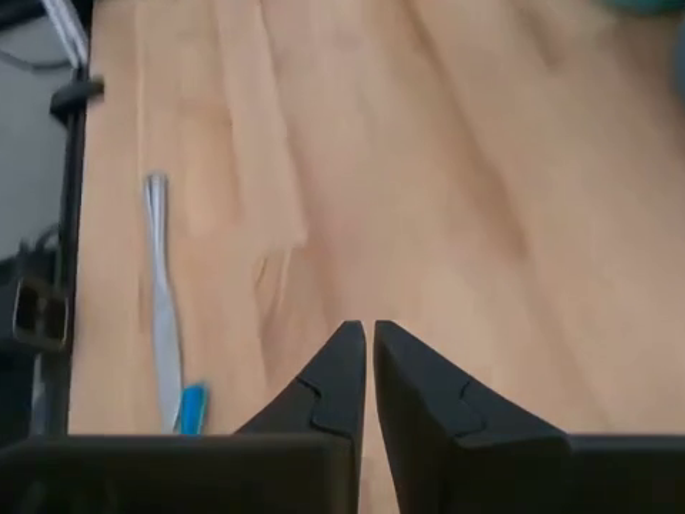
1. From the camera, how far is pixel [201, 107]? (in centimeters) Just the number.
42.1
2. From the camera, how far is pixel [126, 227]? (in centimeters) Just the number.
38.0
3. From the camera, how far is pixel [220, 144]? (in centimeters) Just the number.
39.6
4. From the camera, how far is pixel [83, 360]? (in centimeters) Just the number.
33.5
